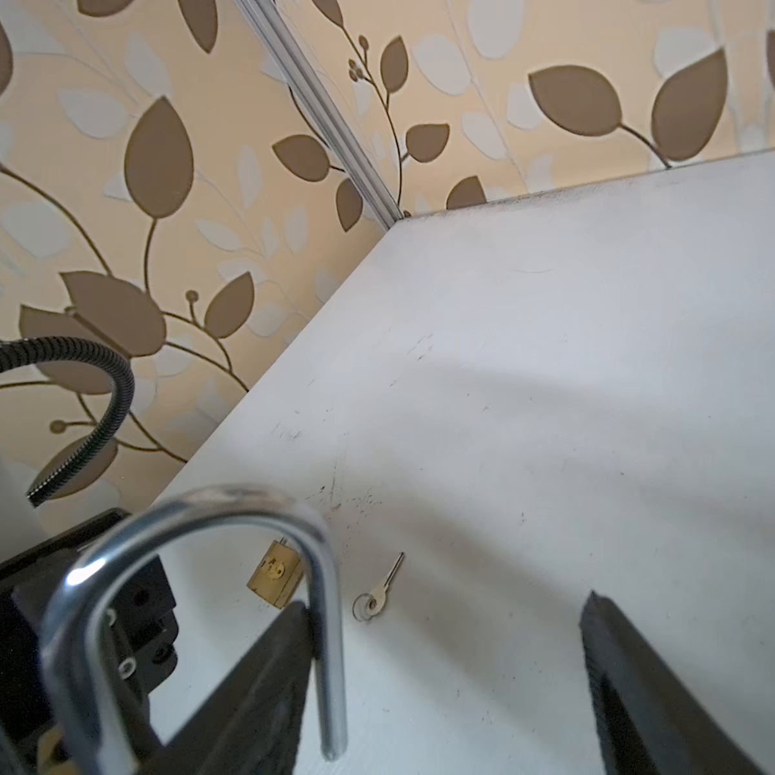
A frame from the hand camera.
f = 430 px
- which side of the image does the smaller brass padlock located at (281, 569) need to move toward to line up with the gripper?
[a] right
[b] left
- a
- Toward the smaller brass padlock located at (281, 569), how far does the small silver key located at (367, 606) need to go in each camera direction: left/right, up/down, forward/back?
[a] right: 8.0 cm, up: 0.4 cm and forward: 4.9 cm
[b] left: 8.0 cm, up: 0.4 cm and forward: 4.9 cm
- b
